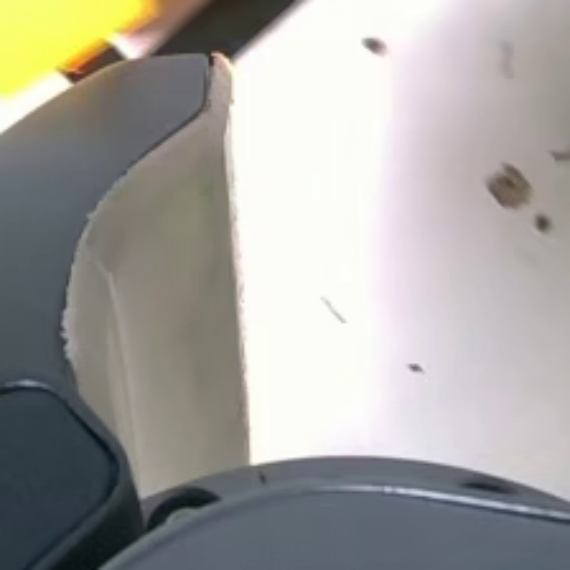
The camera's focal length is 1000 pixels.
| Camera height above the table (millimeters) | 267 |
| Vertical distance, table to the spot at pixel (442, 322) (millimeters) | 0 |
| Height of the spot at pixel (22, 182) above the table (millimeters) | 182 |
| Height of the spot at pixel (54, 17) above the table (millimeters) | 83 |
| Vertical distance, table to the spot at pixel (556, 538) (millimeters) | 219 |
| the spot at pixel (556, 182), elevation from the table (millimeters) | 0 |
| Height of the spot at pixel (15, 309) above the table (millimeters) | 198 |
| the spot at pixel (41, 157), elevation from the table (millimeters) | 178 |
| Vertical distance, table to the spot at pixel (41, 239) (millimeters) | 190 |
